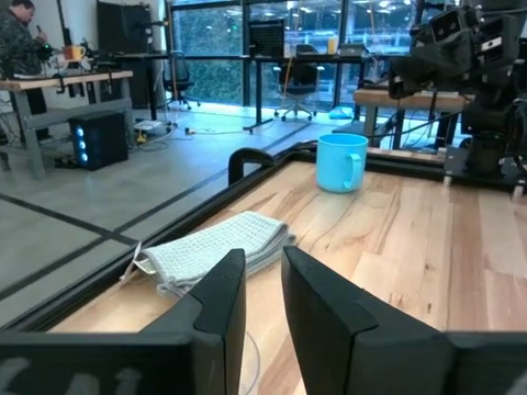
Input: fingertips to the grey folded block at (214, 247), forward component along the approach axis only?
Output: 29.1 centimeters
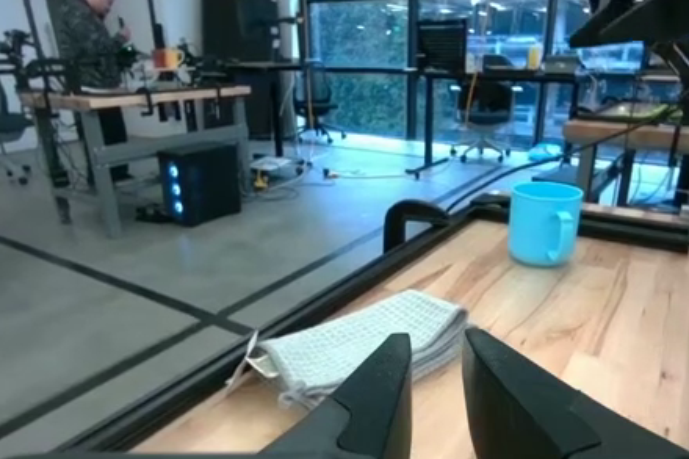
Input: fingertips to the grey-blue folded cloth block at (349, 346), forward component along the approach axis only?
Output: 27.9 centimeters
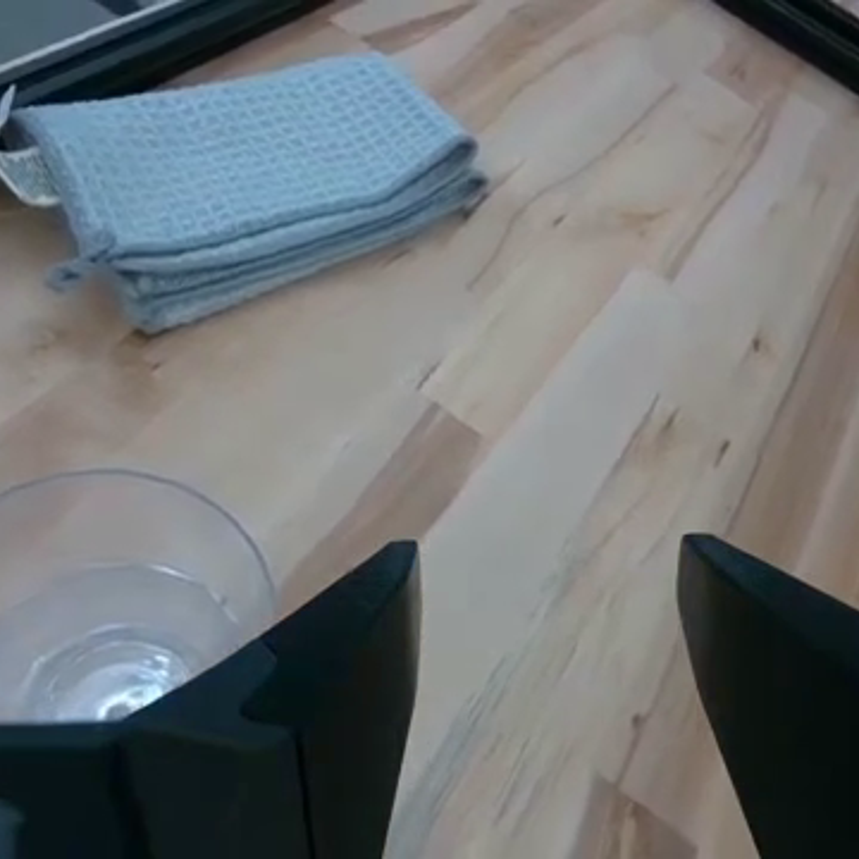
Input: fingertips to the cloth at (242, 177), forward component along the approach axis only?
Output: 24.3 centimeters
